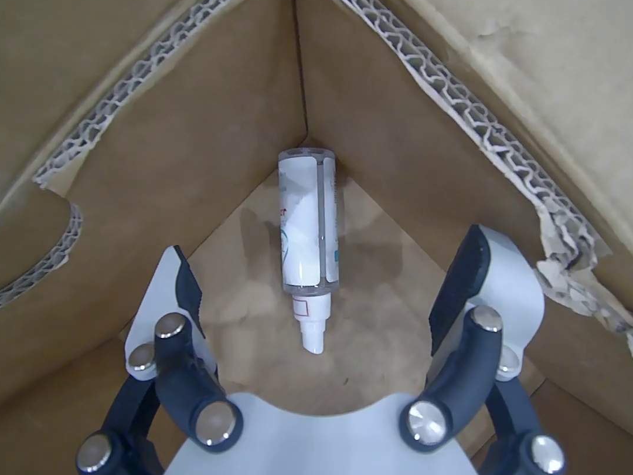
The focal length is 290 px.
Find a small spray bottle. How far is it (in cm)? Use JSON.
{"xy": [308, 224], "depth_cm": 17.6}
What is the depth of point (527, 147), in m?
0.070
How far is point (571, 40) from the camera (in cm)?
6.3
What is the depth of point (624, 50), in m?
0.061
